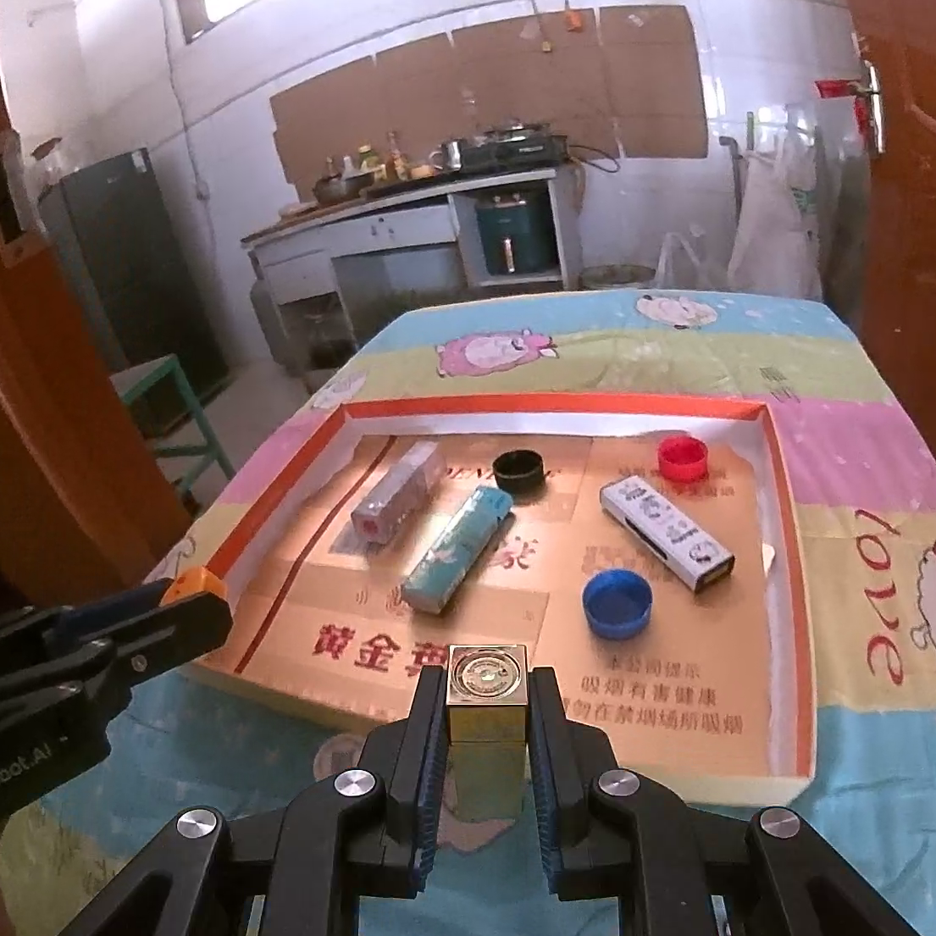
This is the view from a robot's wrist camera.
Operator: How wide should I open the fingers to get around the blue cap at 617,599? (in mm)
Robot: 30 millimetres
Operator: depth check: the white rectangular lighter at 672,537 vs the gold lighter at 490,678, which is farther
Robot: the white rectangular lighter
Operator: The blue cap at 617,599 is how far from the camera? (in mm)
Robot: 226 millimetres
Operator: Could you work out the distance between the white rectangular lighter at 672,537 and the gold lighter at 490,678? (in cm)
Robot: 16.0 centimetres
